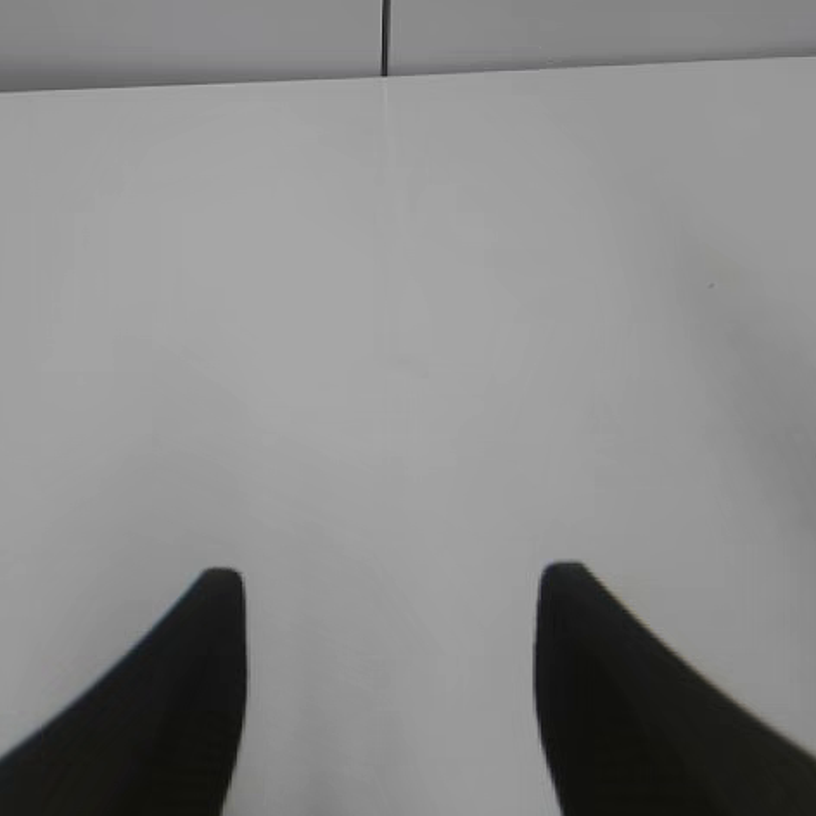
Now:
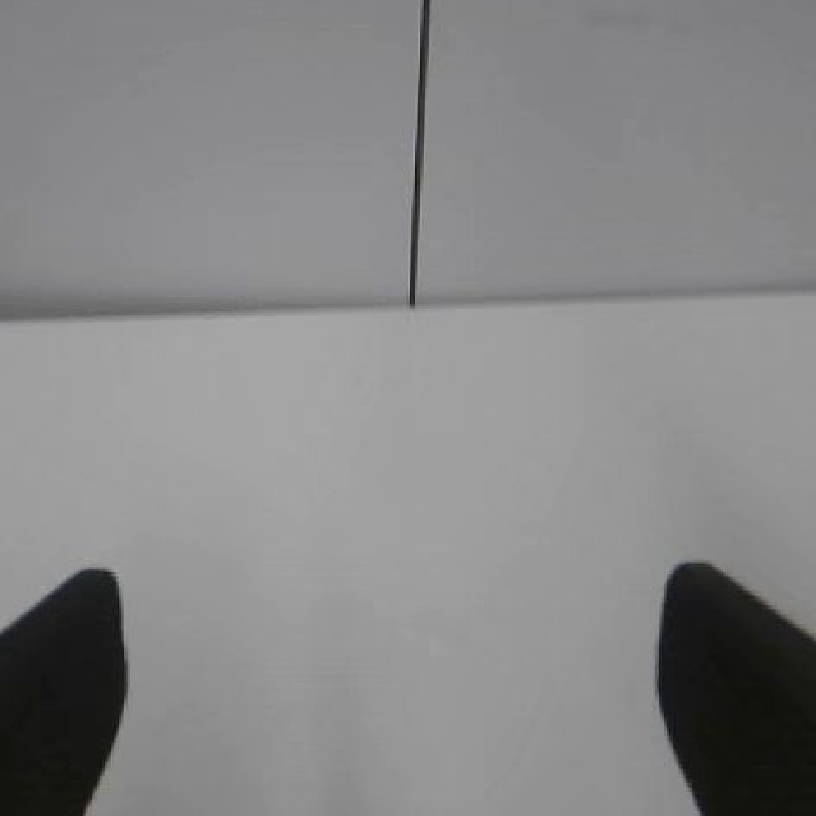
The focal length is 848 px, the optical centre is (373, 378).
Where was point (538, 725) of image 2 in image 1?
[507, 461]
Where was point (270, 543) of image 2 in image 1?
[242, 309]
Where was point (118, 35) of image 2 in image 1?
out of view
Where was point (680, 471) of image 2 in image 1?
[657, 233]
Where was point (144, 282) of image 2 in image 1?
[96, 54]
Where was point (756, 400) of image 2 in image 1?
[739, 164]
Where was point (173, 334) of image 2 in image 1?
[131, 109]
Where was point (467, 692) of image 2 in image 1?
[439, 435]
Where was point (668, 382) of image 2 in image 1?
[650, 150]
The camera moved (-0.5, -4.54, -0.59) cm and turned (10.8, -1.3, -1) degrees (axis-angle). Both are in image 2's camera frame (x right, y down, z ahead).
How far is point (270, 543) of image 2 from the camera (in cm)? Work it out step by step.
In image 1: (242, 309)
Lens distortion: small
With the camera's turn undone = (242, 309) rotated by (-10.8, 1.3, 1) degrees = (261, 467)
Shift in y = 467 - 543 = -76 px
Pixels from centre = 467 - 378 = 89 px
Depth = (focal length × move down - pixels from centre × move ahead) / shift = (848 × (-4.54) - 89 × (-0.59)) / (-76) = (-3849.92 - (-52.51)) / (-76) = -3797.41 / (-76) = 50.0 cm
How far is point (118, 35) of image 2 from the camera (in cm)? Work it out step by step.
In image 1: out of view, so can't triangulate
Depth by eye ≈ 59.3 cm
